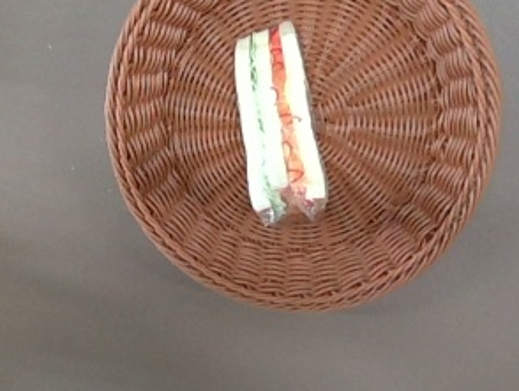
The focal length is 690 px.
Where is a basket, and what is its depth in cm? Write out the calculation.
Pixel: (403, 78)
Opposite edges: (106, 110), (498, 110)
Size in the image = 498 − 106 = 392 px
True size ≈ 29.2 cm
Distance from the camera = focal length × true size ÷ size in the image = 690 × 29.2 ÷ 392 = 51.4 cm
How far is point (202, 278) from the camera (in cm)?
55.6
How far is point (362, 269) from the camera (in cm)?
56.3
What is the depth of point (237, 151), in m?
0.56
